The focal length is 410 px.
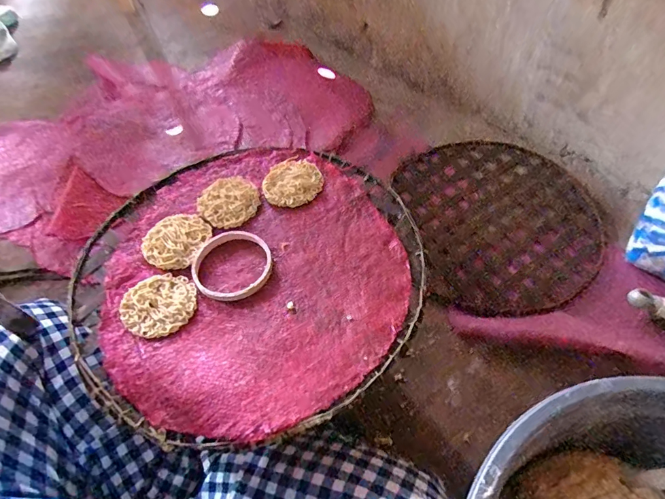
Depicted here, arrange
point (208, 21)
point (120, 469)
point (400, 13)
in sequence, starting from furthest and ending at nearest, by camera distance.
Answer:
point (208, 21) > point (400, 13) > point (120, 469)

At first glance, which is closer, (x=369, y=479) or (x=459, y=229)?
(x=369, y=479)

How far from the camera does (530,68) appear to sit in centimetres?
75.6

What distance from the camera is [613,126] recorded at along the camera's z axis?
717mm

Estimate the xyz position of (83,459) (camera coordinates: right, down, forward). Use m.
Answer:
(-0.261, 0.220, 0.433)

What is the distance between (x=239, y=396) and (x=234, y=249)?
0.174 m

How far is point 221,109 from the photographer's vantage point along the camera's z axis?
892 millimetres

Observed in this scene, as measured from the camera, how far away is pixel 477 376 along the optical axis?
59.1 centimetres

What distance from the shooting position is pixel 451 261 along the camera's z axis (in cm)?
69.0

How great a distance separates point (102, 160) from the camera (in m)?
0.823

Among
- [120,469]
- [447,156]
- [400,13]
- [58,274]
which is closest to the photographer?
[120,469]

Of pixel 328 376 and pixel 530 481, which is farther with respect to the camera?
pixel 530 481

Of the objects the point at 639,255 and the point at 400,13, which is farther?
the point at 400,13

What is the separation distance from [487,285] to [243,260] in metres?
0.400

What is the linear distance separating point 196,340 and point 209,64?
83.9 cm

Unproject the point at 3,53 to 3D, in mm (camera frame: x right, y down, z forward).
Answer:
(-869, -519, 1092)

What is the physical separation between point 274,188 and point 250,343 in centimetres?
20.5

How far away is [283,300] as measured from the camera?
0.446 meters

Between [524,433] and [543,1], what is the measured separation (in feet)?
2.196

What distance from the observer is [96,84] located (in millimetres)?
956

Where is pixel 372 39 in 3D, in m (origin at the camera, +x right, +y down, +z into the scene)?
(0.105, -0.544, 1.067)

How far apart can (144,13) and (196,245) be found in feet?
3.665

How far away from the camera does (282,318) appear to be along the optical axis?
1.425 ft
